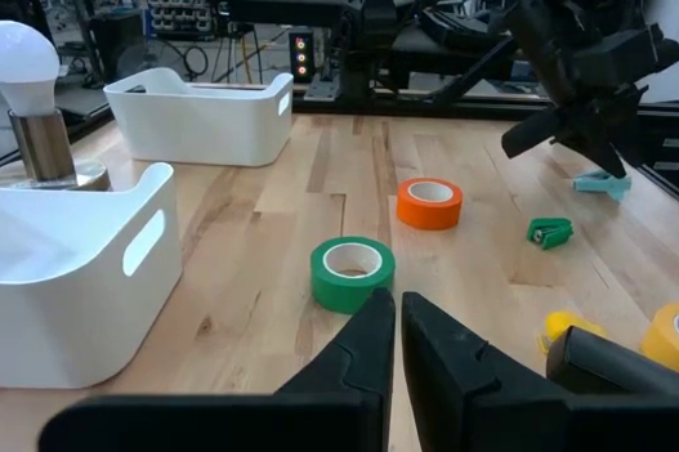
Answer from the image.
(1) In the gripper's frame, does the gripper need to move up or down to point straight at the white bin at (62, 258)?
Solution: down
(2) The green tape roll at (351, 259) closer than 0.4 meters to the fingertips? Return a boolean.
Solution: True
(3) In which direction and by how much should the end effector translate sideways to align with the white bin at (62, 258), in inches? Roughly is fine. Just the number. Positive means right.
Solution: -9
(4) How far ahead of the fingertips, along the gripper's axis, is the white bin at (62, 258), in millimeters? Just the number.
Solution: 198
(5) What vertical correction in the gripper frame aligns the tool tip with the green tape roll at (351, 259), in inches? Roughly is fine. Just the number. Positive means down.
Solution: 3
